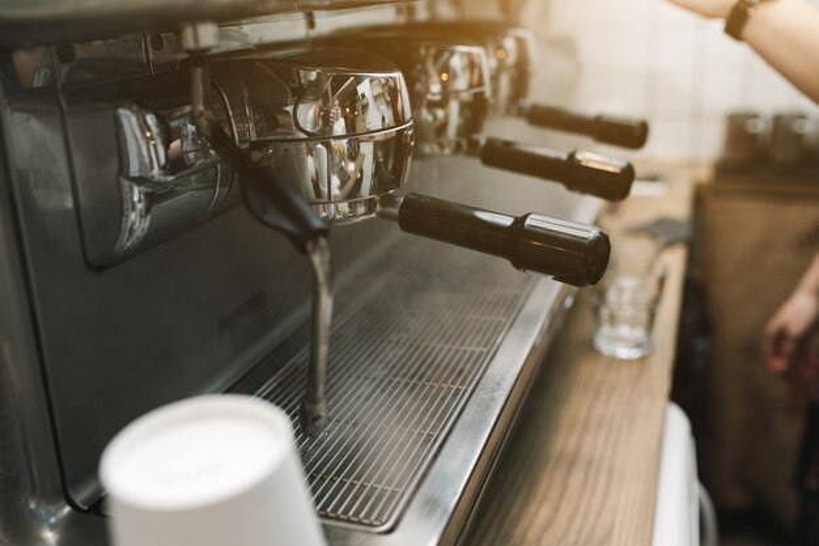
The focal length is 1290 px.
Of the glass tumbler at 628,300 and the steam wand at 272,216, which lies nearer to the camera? steam wand
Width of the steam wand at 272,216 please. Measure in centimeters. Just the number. 2.5
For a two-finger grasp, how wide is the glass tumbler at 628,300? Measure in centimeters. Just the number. 6.1
